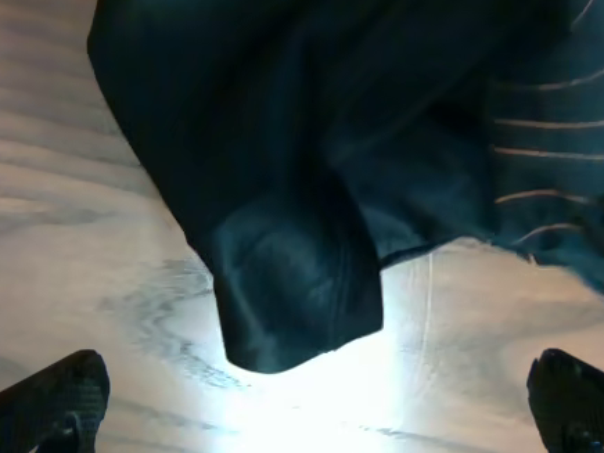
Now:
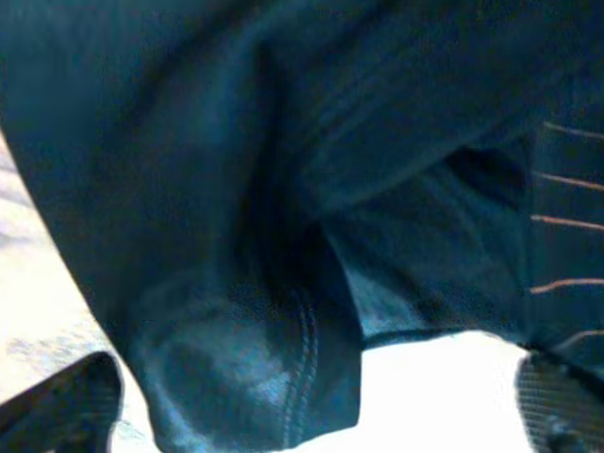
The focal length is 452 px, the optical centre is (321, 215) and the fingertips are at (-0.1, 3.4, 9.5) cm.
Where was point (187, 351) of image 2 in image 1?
[258, 263]
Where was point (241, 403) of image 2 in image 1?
[299, 308]
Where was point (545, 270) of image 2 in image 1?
[504, 187]
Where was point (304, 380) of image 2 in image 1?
[342, 285]
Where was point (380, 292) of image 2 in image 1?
[387, 221]
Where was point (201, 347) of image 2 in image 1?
[269, 259]
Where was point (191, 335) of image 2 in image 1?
[262, 249]
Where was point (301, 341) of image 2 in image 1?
[339, 254]
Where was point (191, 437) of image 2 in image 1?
[262, 340]
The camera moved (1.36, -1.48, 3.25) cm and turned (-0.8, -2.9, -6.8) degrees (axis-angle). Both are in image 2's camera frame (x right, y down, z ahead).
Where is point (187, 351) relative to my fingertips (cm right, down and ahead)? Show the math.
Match in image 1: (258, 263)
Lens distortion: small
Corrected for the turn = (258, 263) rotated by (0.8, 2.9, 6.8) degrees = (276, 250)
Disparity in y = 250 − 351 = -101 px
Pixels from centre = 250 − 215 = 35 px
Depth = (focal length × move down − pixels from centre × move ahead) / disparity = (452 × (-1.48) − 35 × 3.25) / (-101) = (-668.96 − 113.75) / (-101) = -782.71 / (-101) = 7.7 cm
Right of the camera = (x − centre x) × depth / focal length = (187 − 321) × 7.7 / 452 = -2.3 cm
Down from the camera = (y − centre y) × depth / focal length = (351 − 215) × 7.7 / 452 = 2.3 cm
Offset = (right, down, depth) − fingertips = (-2.3, 2.3, 7.7) − (-0.1, 3.4, 9.5) = (-2.2, -1.1, -1.8) cm
Is that point where the fingertips would close? maybe
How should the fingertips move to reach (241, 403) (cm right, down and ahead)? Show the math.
Match in image 1: (299, 308)
Lens distortion: small
Corrected for the turn = (299, 308) rotated by (0.8, 2.9, 6.8) degrees = (311, 299)
Disparity in y = 299 − 403 = -104 px
Pixels from centre = 299 − 215 = 84 px
Depth = (focal length × move down − pixels from centre × move ahead) / disparity = (452 × (-1.48) − 84 × 3.25) / (-104) = (-668.96 − 273) / (-104) = -941.96 / (-104) = 9.1 cm
Right of the camera = (x − centre x) × depth / focal length = (241 − 321) × 9.1 / 452 = -1.6 cm
Down from the camera = (y − centre y) × depth / focal length = (403 − 215) × 9.1 / 452 = 3.8 cm
Offset = (right, down, depth) − fingertips = (-1.6, 3.8, 9.1) − (-0.1, 3.4, 9.5) = (-1.5, 0.4, -0.4) cm
Is that point where the fingertips would close? yes
